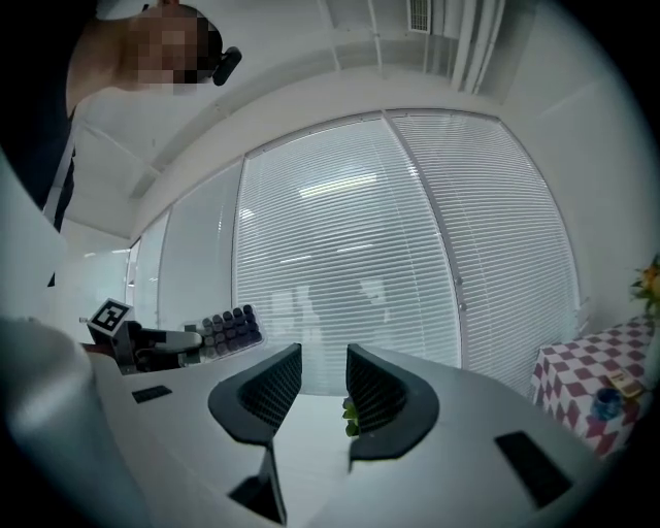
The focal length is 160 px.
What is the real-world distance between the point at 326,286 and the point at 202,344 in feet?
1.67

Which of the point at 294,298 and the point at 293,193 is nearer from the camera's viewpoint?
the point at 294,298

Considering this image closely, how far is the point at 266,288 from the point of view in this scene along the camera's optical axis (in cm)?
72.8

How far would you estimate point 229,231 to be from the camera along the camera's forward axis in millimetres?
849

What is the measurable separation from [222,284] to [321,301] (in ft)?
1.95

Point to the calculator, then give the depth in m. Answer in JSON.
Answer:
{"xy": [229, 328], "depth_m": 0.233}

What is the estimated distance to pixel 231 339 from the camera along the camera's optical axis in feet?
0.73

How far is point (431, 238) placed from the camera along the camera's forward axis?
23.45 inches

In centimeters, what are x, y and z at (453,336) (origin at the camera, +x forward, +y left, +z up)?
(50.5, -51.2, -29.1)

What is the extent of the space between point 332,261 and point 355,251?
109 millimetres

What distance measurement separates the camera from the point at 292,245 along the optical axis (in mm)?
738

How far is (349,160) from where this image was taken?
75.9 cm

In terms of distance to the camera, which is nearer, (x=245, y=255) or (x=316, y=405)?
(x=316, y=405)

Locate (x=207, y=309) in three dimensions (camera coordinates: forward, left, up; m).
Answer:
(0.785, 0.729, -0.266)

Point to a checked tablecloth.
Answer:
(588, 403)

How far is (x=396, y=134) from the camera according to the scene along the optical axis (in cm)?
71.7

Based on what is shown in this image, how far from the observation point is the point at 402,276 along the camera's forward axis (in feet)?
1.97

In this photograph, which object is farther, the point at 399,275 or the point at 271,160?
the point at 271,160

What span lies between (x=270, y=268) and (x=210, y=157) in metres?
1.28
